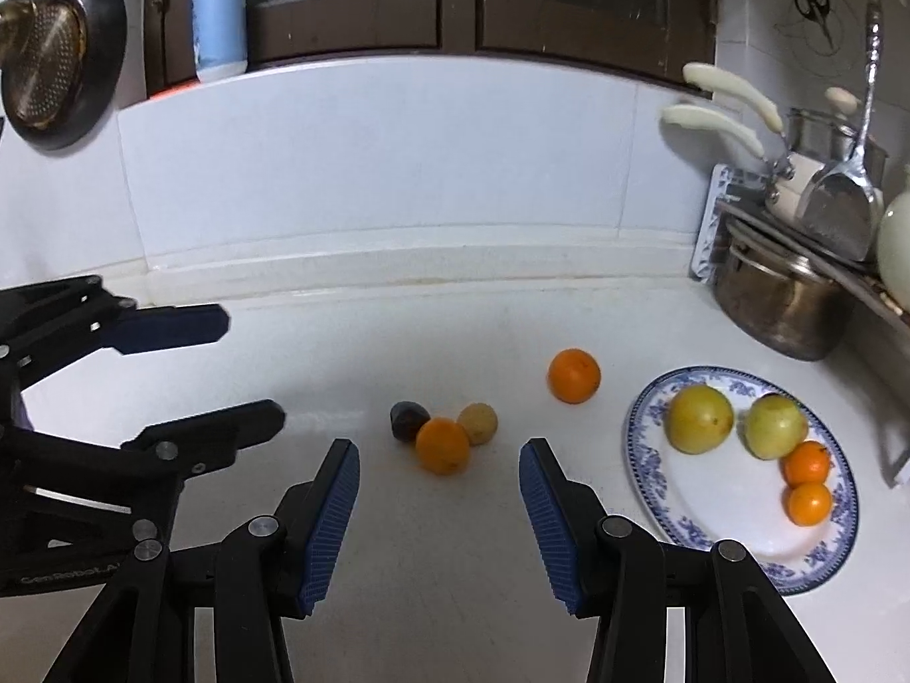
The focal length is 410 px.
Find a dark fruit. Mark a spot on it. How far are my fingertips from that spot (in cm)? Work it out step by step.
Where the fingertips would meet: pixel (443, 450), depth: about 12.9 cm
Dark fruit: pixel (409, 420), depth: about 25.2 cm
Ahead = object depth - fingertip depth = 25.2 - 12.9 = 12.3 cm
Right of the fingertips: about -2.0 cm
Down from the fingertips: about 1.5 cm
Straight-line distance = sqrt(ahead^2 + right^2 + down^2) = sqrt(12.3^2 + (-2.0)^2 + 1.5^2) = 12.6 cm
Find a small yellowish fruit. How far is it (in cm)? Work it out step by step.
Pixel: (477, 421)
Opposite edges: (469, 404), (490, 440)
Apparent span = sqrt((490 - 469)^2 + (440 - 404)^2) = 42 px
Real span: about 2.6 cm
Depth = focal length * real span / apparent span = 410 * 2.6 / 42 = 25.4 cm
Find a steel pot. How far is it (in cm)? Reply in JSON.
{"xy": [778, 306], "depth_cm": 33.0}
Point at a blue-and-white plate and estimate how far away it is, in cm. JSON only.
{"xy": [659, 479], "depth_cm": 21.8}
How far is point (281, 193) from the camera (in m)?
0.385
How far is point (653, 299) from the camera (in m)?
0.430
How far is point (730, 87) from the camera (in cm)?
28.5
